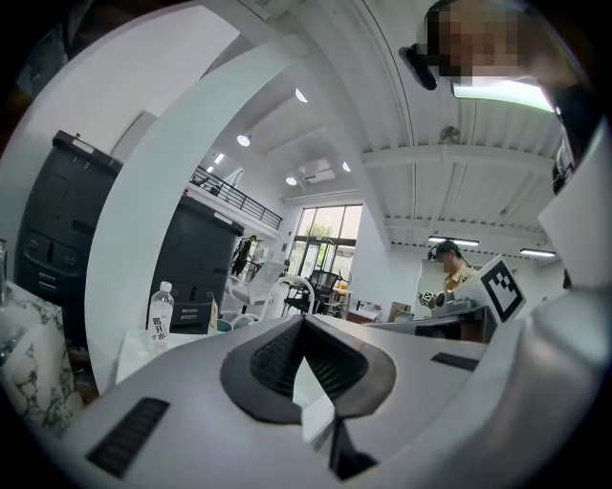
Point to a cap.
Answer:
[448, 248]

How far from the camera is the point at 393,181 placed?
6.728ft

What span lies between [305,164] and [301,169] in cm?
33.2

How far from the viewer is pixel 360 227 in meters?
5.50

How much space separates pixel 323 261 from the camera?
20.090 ft

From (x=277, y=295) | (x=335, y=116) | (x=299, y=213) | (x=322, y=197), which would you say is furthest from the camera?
(x=299, y=213)

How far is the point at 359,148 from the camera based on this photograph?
1564 mm

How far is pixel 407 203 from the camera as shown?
2429mm

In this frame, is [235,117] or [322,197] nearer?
[235,117]

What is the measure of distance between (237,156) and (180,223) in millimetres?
6136

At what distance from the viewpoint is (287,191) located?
741.7 cm

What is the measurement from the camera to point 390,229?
3.88 meters

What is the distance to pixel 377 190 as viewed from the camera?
7.569ft

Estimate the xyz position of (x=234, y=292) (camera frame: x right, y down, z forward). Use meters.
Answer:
(-0.763, 0.539, 1.498)

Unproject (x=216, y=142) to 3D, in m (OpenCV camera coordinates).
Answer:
(-3.324, -3.979, 4.410)

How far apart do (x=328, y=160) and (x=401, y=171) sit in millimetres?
4025

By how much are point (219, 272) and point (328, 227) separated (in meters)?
6.10

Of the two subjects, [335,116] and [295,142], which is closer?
[335,116]
